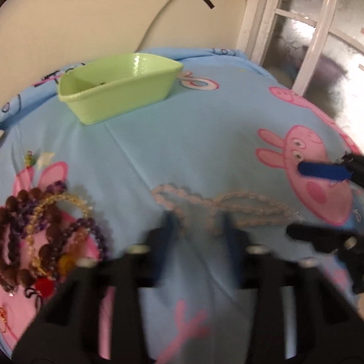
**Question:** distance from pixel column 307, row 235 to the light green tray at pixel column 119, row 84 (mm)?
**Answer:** 224mm

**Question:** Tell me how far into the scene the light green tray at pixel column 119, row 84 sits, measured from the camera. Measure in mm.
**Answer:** 162mm

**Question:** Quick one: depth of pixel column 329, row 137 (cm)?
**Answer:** 23.2cm

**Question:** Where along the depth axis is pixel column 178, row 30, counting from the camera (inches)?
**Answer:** 12.6in

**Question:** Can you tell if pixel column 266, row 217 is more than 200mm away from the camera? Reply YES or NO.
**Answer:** NO

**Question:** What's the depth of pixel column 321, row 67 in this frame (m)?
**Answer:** 0.292m

